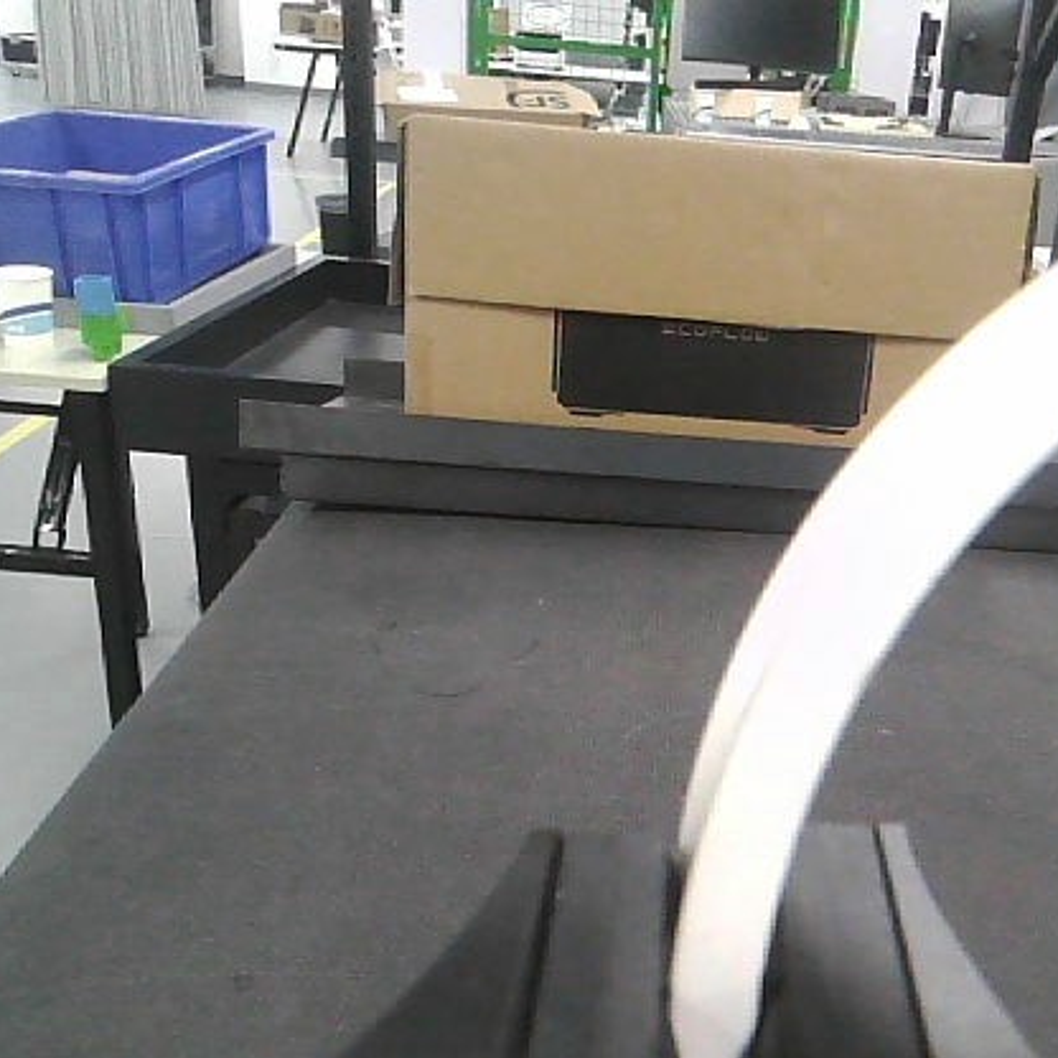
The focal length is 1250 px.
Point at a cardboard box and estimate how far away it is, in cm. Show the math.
Position in the image: (624, 281)
Endpoints: (701, 434), (723, 140)
Size in pixels = sqrt((723 - 701)^2 + (434 - 140)^2) = 295 px
True size ≈ 21.6 cm
Depth = focal length * true size / size in pixels = 1250 * 21.6 / 295 = 91.5 cm
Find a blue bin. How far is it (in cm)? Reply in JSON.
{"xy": [143, 202], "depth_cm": 144.3}
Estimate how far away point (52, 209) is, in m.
1.434
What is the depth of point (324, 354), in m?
1.553
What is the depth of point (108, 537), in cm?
141.1
